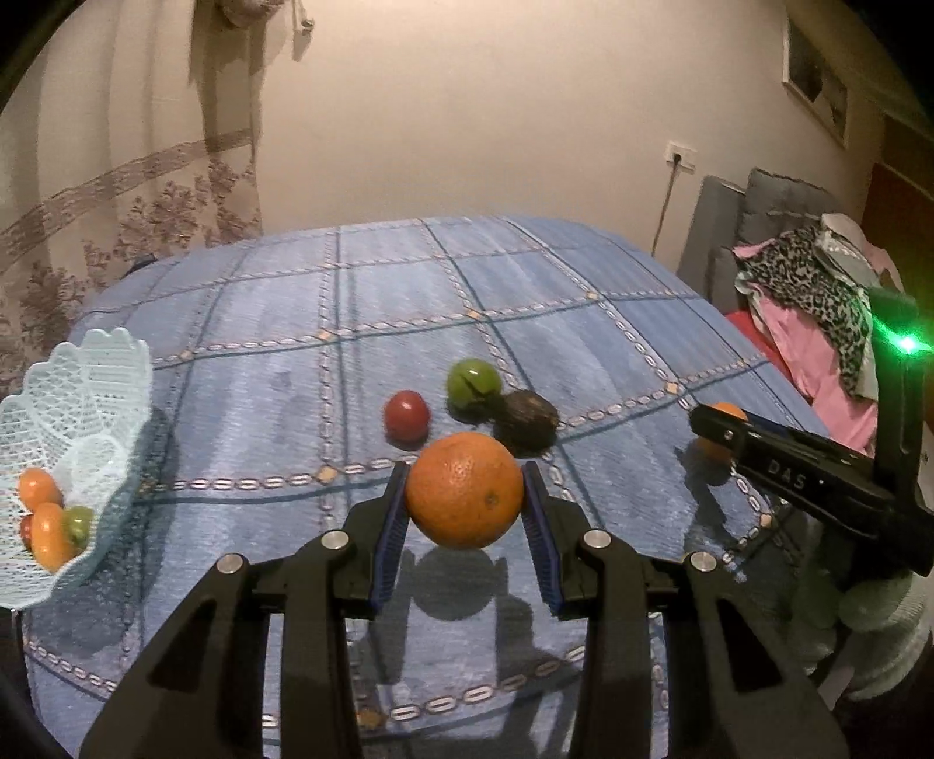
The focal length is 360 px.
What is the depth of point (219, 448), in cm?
18.3
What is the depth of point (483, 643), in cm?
12.7
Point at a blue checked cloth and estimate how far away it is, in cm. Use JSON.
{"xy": [280, 344], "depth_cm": 26.0}
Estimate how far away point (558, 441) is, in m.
0.22
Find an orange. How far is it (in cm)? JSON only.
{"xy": [465, 480], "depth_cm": 10.0}
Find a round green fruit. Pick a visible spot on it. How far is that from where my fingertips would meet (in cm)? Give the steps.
Where the fingertips would meet: at (462, 477), depth ≈ 13.1 cm
Round green fruit: at (474, 380), depth ≈ 21.1 cm
Forward = object depth - fingertip depth = 21.1 - 13.1 = 8.0 cm
Right of the fingertips ≈ 0.7 cm
Down from the fingertips ≈ -3.6 cm
Distance = sqrt(forward^2 + right^2 + down^2) = sqrt(8.0^2 + 0.7^2 + (-3.6)^2) = 8.8 cm
